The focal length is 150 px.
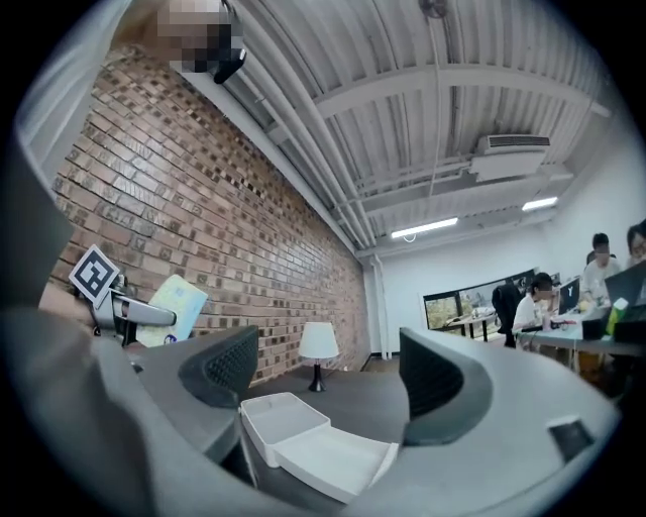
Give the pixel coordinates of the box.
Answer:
(279,425)

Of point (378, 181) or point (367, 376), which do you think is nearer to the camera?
point (367, 376)

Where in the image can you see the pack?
(178, 302)

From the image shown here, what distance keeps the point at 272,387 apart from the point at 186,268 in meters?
0.713

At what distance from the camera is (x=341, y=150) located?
1648 mm

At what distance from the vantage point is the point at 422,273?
318.7cm

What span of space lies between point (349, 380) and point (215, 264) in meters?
0.943

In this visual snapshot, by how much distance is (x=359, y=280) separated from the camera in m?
3.369

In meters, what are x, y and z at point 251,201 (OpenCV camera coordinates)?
(-0.474, -0.355, 0.907)

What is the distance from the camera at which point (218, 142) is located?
683 millimetres

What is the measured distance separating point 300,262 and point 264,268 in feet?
1.393

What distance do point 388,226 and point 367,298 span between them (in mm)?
1772

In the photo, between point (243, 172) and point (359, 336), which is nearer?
point (243, 172)

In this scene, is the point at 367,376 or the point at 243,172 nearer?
the point at 367,376

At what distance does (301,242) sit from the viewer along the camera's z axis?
1381 mm

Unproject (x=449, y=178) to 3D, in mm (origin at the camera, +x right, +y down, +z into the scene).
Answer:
(1645, -1018, 1526)

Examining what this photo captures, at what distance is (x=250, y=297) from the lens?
2.519 feet

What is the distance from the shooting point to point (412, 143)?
4.798ft

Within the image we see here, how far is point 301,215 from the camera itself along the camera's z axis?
1.485 meters
